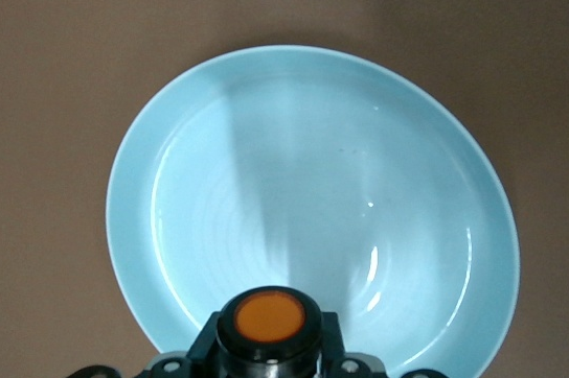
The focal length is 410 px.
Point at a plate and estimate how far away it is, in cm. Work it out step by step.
Position in the image: (296, 166)
Edge pixels: (108, 183), (515, 233)
Apparent size = sqrt((515 - 108)^2 + (233 - 183)^2) = 410 px
True size: about 17.6 cm
Depth = focal length * true size / apparent size = 410 * 17.6 / 410 = 17.6 cm
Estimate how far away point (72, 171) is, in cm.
22.1
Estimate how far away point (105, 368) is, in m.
0.12
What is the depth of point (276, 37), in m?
0.17
